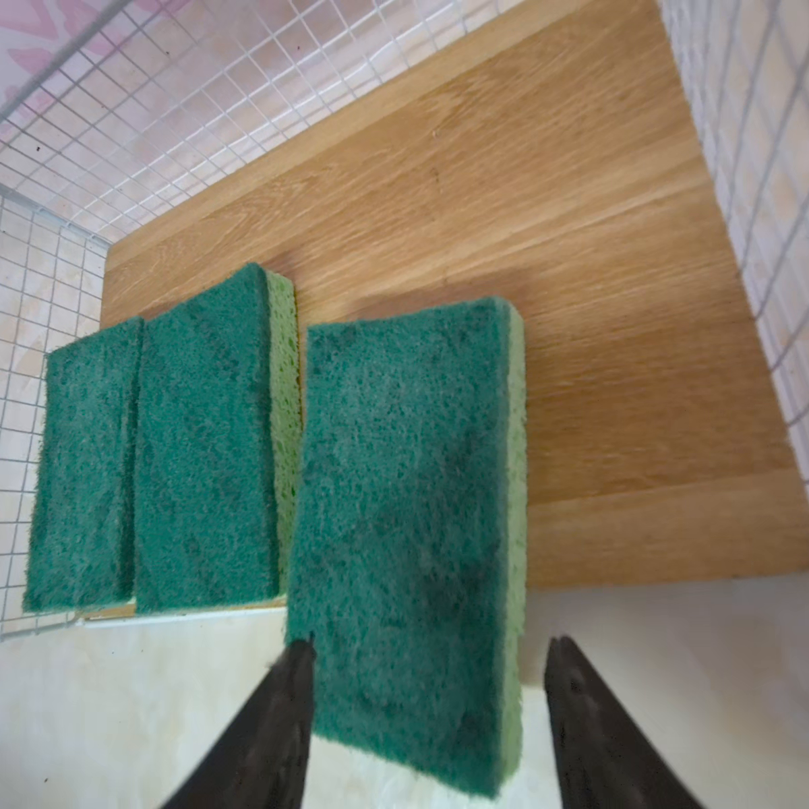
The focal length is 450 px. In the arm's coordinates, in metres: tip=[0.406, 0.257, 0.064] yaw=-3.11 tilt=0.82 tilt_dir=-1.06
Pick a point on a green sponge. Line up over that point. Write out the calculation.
Green sponge: at (405, 594)
Where the gripper would land: (470, 640)
Offset right in the picture: about -0.020 m
Offset up in the picture: about 0.009 m
Picture right, in the arm's axes = (cos(yaw), sin(yaw)) = (cos(-3.11), sin(-3.11)) = (-1.000, -0.032)
Picture up, in the arm's axes = (-sin(yaw), cos(yaw)) = (0.032, -1.000)
Move = offset right * picture right + offset up * picture up = -0.020 * (-1.000, -0.032) + 0.009 * (0.032, -1.000) = (0.020, -0.008) m
Target = tip + move = (0.406, 0.257) + (0.020, -0.008) = (0.426, 0.249) m
Length of the move = sqrt(0.020^2 + (-0.008)^2) = 0.022 m
Lined up already (within 0.02 m)? 0.022 >= 0.02, so no
